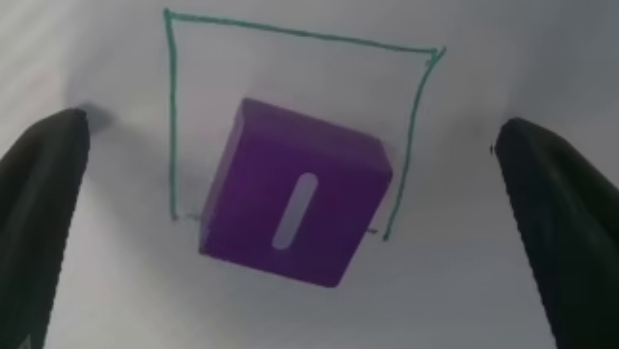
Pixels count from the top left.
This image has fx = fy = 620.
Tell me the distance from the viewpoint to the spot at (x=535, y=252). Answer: 118 mm.
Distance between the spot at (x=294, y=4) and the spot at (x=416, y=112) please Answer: 33 mm.
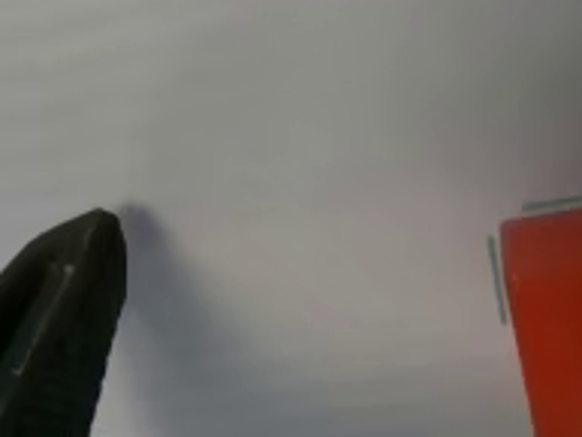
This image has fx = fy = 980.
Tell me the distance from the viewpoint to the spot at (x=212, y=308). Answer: 134 mm.
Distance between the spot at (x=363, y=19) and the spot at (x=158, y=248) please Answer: 41 mm.
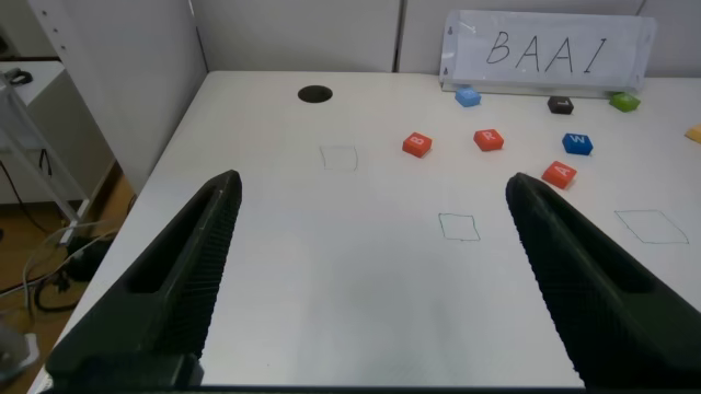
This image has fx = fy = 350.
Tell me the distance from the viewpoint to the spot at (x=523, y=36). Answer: 589 mm.
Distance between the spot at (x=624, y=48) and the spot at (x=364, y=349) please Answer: 657 mm.
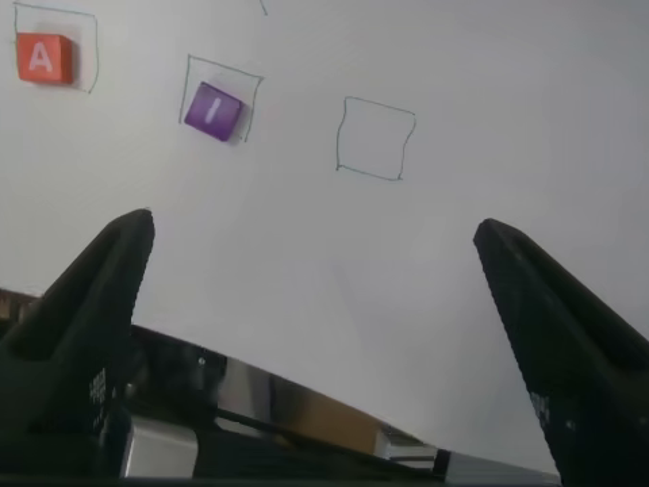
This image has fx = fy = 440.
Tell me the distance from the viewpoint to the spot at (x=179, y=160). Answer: 305 mm.
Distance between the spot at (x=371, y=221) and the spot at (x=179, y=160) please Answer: 144 mm.
